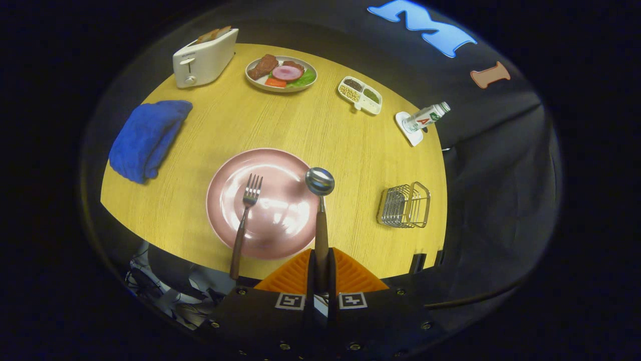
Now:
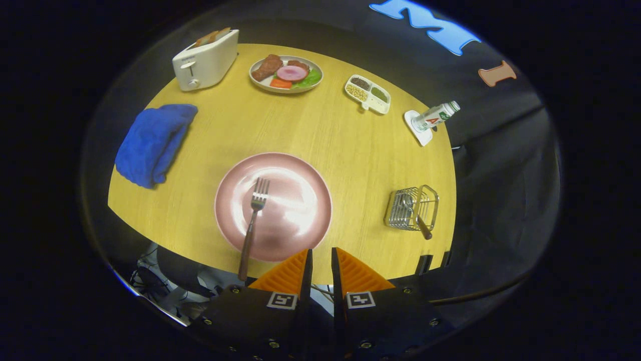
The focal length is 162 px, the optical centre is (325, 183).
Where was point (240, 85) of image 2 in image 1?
[235, 84]
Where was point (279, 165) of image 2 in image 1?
[272, 161]
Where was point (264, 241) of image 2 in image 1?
[256, 239]
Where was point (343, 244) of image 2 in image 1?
[337, 242]
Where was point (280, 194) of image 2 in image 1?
[272, 190]
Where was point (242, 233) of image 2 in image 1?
[234, 230]
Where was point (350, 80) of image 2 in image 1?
[343, 81]
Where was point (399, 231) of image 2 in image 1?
[392, 229]
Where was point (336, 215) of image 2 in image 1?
[329, 213]
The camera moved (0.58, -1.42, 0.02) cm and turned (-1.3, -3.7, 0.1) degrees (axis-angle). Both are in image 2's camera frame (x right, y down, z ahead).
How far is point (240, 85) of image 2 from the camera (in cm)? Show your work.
Same point in image 1: (235, 84)
Lens distortion: too large to triangulate
Depth ≈ 30.0 cm
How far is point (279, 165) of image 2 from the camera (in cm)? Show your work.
Same point in image 1: (272, 161)
Lens distortion: small
Corrected for the turn = (272, 161) rotated by (1.3, 3.7, -0.1) degrees = (283, 158)
Shift in y = 158 - 165 = -7 px, too small to triangulate
Depth ≈ 28.7 cm
